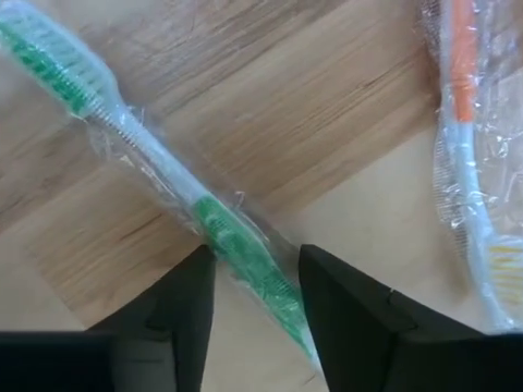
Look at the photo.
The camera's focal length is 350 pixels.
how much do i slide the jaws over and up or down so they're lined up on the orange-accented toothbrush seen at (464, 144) Right 2.2 in, then up 1.4 in
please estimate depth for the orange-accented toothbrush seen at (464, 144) About 3.9 in
